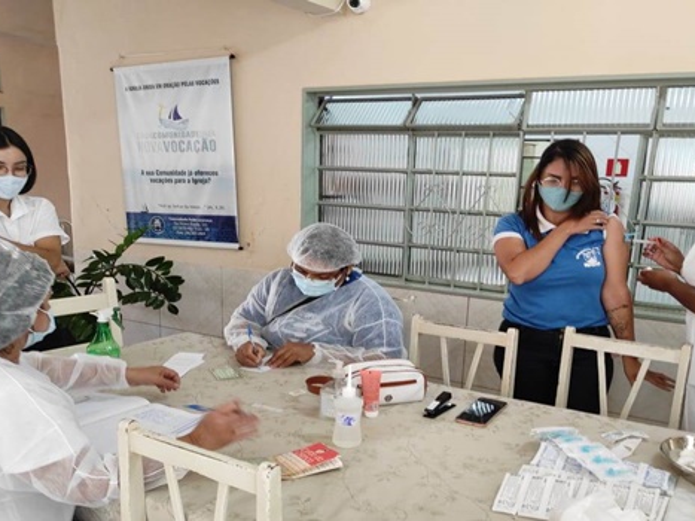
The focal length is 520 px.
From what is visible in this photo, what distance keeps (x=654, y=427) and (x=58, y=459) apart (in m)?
1.36

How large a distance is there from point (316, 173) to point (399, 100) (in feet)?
2.09

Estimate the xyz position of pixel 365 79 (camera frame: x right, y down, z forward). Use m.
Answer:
(0.10, -0.96, 2.77)

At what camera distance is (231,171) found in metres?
3.24

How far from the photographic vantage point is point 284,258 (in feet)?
10.4

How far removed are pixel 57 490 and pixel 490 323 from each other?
2129mm

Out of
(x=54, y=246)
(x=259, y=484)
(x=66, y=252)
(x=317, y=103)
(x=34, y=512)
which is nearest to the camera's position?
(x=259, y=484)

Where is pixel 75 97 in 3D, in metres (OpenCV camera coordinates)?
(-1.98, -1.18, 3.81)

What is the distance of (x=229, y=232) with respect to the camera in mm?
3330

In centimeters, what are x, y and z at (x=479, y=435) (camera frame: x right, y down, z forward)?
(33, 44, 130)

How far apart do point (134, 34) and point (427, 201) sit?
228 centimetres

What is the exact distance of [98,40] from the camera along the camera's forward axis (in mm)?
3627

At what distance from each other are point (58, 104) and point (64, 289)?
3091 millimetres

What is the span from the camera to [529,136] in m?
2.53

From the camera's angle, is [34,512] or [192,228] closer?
[34,512]

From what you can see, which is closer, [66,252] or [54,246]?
[54,246]

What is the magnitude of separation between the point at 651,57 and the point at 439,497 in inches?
80.8

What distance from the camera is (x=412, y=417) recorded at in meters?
1.40

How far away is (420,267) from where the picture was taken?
2.91 meters

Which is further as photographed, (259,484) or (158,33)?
(158,33)

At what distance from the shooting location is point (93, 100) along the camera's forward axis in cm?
374

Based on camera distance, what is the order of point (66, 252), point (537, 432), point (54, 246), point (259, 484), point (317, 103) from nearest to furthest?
point (259, 484) < point (537, 432) < point (54, 246) < point (317, 103) < point (66, 252)

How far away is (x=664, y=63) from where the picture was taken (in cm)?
216
